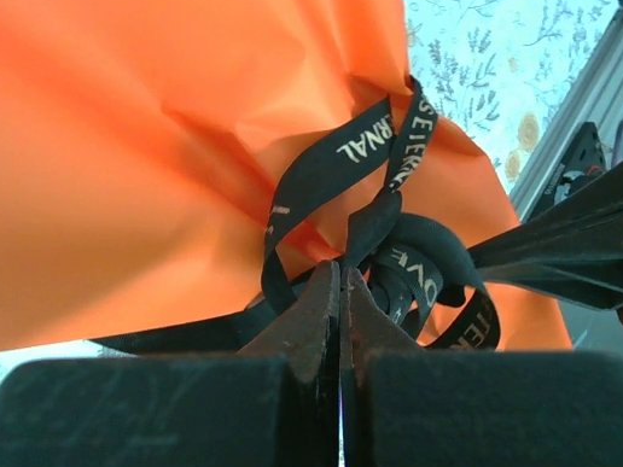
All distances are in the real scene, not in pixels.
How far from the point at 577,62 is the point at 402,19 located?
35.4cm

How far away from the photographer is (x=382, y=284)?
6.84 inches

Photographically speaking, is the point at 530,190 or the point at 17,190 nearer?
the point at 17,190

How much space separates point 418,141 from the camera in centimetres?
22.7

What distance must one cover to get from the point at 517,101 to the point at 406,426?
1.447 feet

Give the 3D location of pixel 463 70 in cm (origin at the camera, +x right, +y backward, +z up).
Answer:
(11.8, -35.8, 12.7)

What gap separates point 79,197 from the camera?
0.564 feet

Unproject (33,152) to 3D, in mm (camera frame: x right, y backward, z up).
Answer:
(-95, -164, 28)

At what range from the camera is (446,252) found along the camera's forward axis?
18.9cm

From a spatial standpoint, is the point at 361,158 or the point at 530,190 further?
the point at 530,190

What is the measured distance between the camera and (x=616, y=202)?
18.4cm

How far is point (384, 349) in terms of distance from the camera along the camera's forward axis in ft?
0.268

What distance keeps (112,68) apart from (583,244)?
19.9cm

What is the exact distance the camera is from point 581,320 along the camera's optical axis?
0.552 meters

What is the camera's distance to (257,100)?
0.195 m

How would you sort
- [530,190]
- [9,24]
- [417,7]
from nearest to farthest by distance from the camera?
[9,24], [417,7], [530,190]

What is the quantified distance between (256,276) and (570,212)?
140mm

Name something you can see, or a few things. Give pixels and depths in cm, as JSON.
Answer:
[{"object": "paper", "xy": [135, 93], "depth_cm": 18.3}, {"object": "tablecloth", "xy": [485, 9], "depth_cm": 36.7}, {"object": "frame rail", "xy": [584, 99], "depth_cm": 49.6}]
